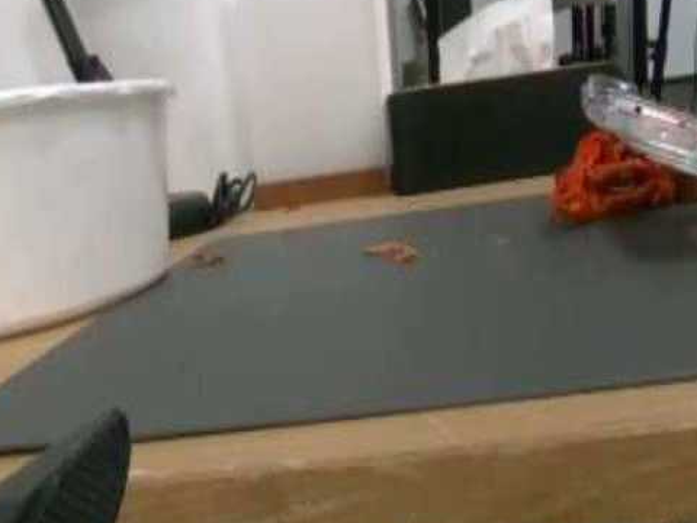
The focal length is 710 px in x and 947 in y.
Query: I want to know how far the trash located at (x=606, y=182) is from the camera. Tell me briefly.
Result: Somewhere near 458 mm.
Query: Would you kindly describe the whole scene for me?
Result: A dark grey mat lies on a light wooden surface, with a few small brown scraps on it. A round white container stands on the left, and a bright orange-red bundle sits on the right near a clear, shiny object. Behind them are a dark upright panel, something white like tissue, and a pale wall.
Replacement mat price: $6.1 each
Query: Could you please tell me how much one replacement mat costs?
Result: One replacement mat costs $6.1.
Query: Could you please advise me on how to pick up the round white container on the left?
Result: Grip it firmly by its rim or sides and keep it upright as you lift, in case there is something inside.
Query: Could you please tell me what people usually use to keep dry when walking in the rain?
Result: An umbrella or a raincoat
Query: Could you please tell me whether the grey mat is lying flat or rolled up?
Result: Lying flat
